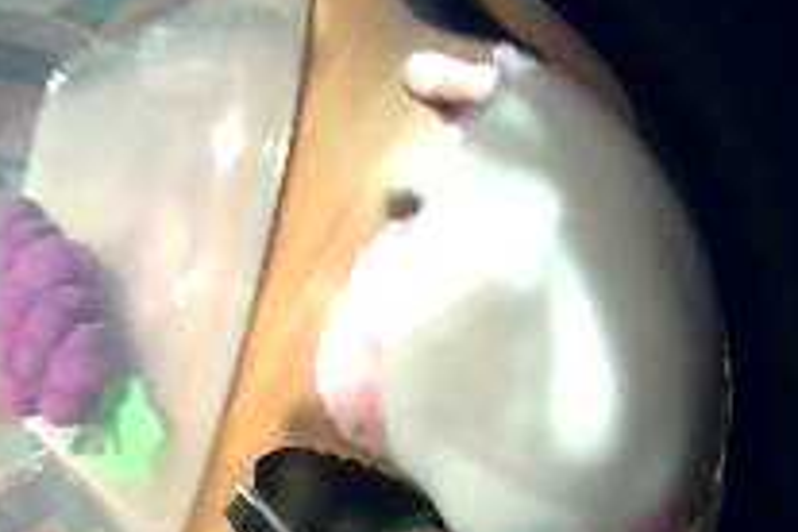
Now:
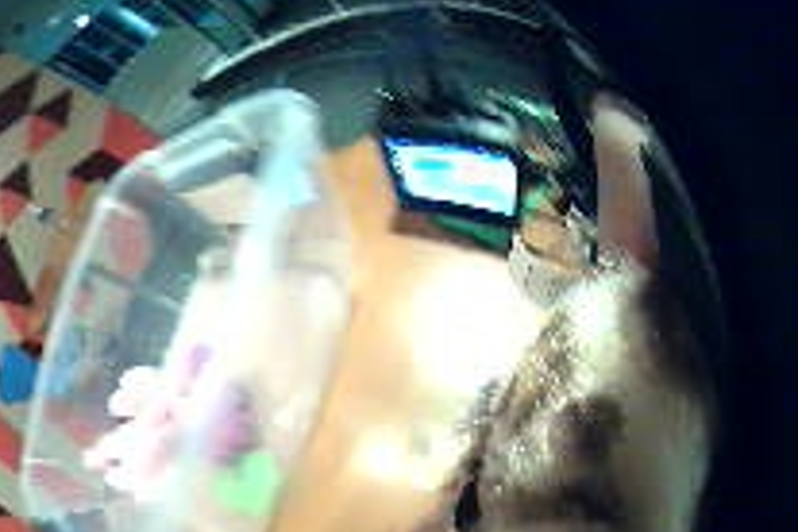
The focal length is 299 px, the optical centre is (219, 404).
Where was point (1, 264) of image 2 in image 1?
out of view
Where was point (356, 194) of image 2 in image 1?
out of view
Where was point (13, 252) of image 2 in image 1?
out of view
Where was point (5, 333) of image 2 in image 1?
out of view
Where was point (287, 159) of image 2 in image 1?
out of view
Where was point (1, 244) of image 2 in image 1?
out of view
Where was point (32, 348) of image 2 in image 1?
out of view
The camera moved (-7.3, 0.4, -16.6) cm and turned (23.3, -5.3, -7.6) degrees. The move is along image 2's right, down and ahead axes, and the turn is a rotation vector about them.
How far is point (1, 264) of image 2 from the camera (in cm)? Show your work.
In image 1: out of view, so can't triangulate
Estimated depth ≈ 168.1 cm
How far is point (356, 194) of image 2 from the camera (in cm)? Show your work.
In image 1: out of view, so can't triangulate
Estimated depth ≈ 28.9 cm
